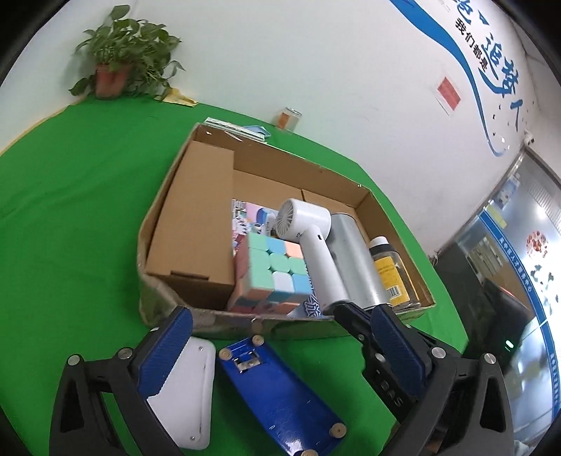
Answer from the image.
Tell me the distance from the camera to the blue flat case at column 281, row 396. Give it in inches.
=> 6.4
Is it the spot at pixel column 438, row 96 or the spot at pixel column 248, row 338 that's closer to the camera?
=> spot at pixel column 248, row 338
Guess how far the white flat block at column 189, row 389 is from the lens. Give it in inches.
=> 5.5
What is the distance between the pastel puzzle cube at column 274, row 274 and the white flat block at column 189, row 389, measured point to point in inches?
=> 5.0
Determine the distance from the blue flat case at column 281, row 396 to the spot at pixel column 438, row 96. Give it in inches.
=> 59.7
